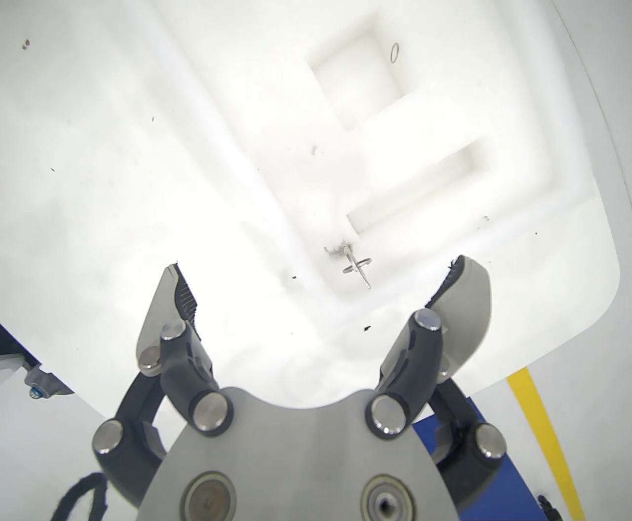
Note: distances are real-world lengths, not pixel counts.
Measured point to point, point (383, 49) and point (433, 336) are 160 millimetres apart.
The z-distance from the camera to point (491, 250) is 199 millimetres.
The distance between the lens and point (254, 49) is 132 millimetres.
